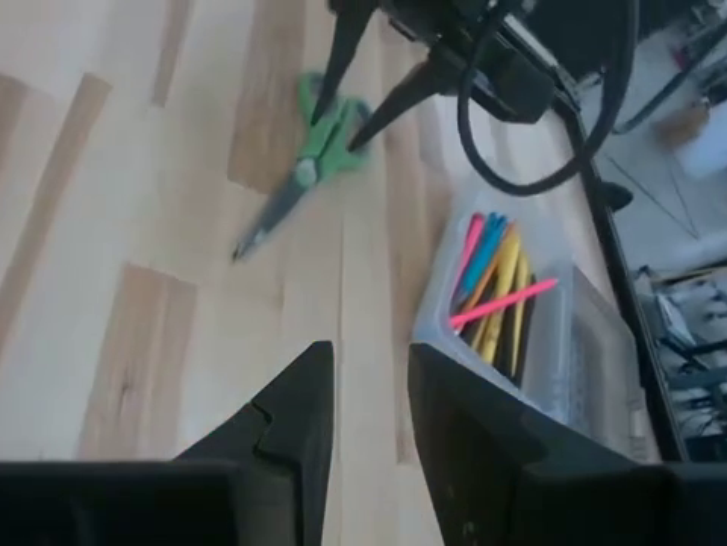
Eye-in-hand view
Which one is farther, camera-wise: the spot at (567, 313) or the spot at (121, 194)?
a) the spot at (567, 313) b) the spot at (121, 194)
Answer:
a
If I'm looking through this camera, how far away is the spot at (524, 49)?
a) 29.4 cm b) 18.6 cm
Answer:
a
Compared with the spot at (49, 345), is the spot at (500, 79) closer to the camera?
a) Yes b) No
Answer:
b
